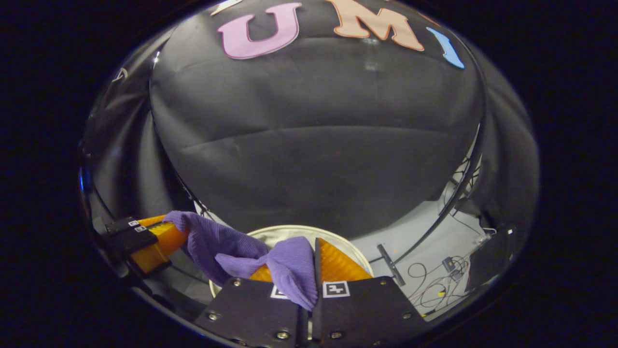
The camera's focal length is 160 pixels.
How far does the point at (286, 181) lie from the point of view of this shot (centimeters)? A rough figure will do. Relative to the camera, the point at (286, 181) sits at a depth of 51 cm.
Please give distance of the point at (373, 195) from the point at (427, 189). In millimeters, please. A straight line from the point at (373, 195) to the point at (427, 189) would be 297 mm long.
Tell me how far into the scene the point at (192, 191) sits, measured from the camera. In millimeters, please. The point at (192, 191) is at a depth of 509 mm.
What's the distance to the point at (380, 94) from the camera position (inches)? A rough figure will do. In camera coordinates, the point at (380, 94) has a depth of 14 in.
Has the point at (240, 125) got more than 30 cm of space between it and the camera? yes
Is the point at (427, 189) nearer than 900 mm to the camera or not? yes
